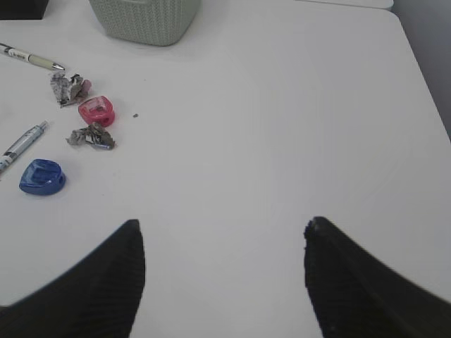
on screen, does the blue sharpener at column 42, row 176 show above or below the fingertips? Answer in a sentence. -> The blue sharpener at column 42, row 176 appears above the fingertips in the image.
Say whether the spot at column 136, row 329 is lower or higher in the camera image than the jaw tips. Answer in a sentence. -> In the camera image, the spot at column 136, row 329 appears lower than the jaw tips.
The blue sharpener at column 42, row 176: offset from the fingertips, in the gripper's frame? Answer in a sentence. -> The fingertips will meet the blue sharpener at column 42, row 176 after a gripper-frame move of 18.5 cm to the left, 9.8 cm down and 22.9 cm forward.
